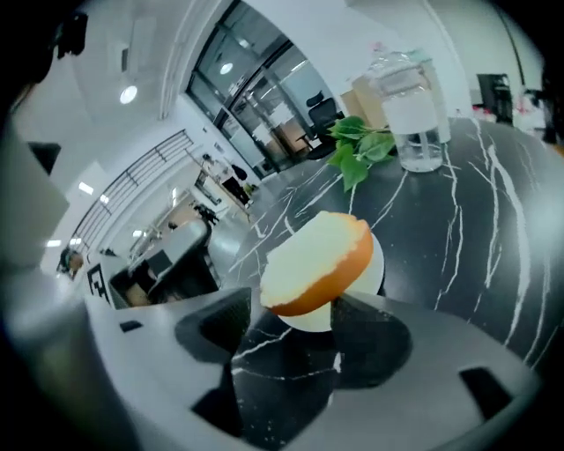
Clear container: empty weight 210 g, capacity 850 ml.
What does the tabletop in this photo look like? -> It is black with white marble-like veins.
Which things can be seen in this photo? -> Bread slice, plate, gripper, green leaves, clear container, table, office chair.
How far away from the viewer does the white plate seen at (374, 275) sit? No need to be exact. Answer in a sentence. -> The camera is 0.1 metres from the white plate seen at (374, 275).
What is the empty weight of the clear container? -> The clear container's empty weight is 210 g.
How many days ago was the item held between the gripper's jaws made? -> Can't tell from the photo.
